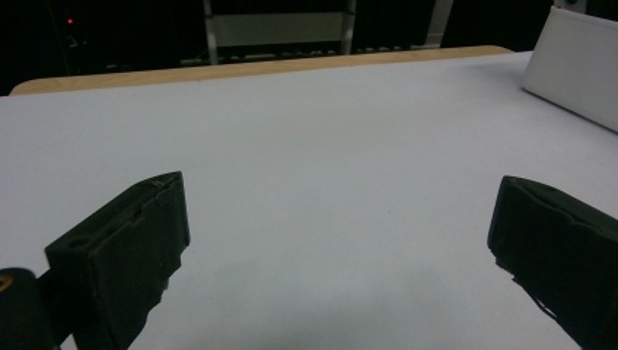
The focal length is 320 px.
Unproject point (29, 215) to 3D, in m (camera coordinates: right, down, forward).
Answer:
(-0.174, 0.025, 0.196)

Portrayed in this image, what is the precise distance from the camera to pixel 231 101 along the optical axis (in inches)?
12.99

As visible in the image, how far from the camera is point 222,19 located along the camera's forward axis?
1562 millimetres

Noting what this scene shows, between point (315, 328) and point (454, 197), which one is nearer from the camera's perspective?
point (315, 328)

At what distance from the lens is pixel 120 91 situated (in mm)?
332

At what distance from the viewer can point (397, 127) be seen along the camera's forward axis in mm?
310

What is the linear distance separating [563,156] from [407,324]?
0.245 metres

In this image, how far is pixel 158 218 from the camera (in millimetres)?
77

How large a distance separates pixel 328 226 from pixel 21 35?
1.354 meters

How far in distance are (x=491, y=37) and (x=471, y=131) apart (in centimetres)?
126.8

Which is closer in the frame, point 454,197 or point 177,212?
point 177,212

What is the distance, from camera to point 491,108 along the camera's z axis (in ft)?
1.174

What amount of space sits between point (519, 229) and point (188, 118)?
28.3 cm

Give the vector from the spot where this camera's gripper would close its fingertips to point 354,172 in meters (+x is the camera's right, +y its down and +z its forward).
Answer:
(0.026, -0.010, 0.136)

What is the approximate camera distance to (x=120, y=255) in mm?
64

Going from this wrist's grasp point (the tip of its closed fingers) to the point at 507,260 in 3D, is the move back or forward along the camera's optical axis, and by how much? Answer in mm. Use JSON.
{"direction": "back", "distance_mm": 28}

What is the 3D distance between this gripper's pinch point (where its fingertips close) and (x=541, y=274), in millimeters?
62

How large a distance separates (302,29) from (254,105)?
159.2 centimetres

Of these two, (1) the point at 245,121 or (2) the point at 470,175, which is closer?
(2) the point at 470,175

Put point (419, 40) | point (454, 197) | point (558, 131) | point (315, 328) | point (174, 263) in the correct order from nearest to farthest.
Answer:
point (174, 263)
point (315, 328)
point (454, 197)
point (558, 131)
point (419, 40)

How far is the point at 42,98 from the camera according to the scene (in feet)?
1.015

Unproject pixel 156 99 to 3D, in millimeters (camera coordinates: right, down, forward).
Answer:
(-156, -77, 323)

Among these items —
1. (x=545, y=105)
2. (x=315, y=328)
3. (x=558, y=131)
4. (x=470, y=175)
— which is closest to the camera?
(x=315, y=328)

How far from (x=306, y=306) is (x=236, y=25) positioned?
1.709 m

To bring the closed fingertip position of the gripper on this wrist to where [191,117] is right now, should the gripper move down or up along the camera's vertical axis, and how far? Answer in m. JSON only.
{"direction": "up", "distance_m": 0.063}

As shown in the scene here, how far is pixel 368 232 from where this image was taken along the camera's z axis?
202mm

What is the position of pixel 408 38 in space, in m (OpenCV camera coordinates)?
(0.791, -1.088, 2.504)
